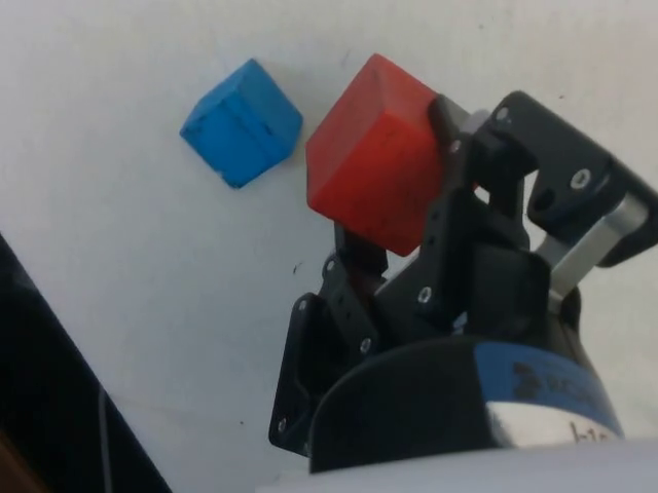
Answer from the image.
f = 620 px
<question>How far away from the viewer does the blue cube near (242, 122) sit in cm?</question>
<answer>~36.5 centimeters</answer>
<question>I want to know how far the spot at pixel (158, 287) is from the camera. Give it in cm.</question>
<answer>~52.1 centimeters</answer>
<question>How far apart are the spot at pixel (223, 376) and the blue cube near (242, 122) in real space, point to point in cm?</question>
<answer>~29.2 centimeters</answer>
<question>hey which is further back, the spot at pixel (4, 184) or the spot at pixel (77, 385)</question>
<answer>the spot at pixel (77, 385)</answer>
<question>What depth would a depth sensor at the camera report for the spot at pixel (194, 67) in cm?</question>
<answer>~40.1 centimeters</answer>
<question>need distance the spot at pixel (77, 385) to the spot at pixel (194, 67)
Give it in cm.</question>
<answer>~41.2 centimeters</answer>
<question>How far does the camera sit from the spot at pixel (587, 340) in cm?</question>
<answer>~50.7 centimeters</answer>
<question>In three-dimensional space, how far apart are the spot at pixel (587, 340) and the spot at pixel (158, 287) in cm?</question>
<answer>~35.2 centimeters</answer>
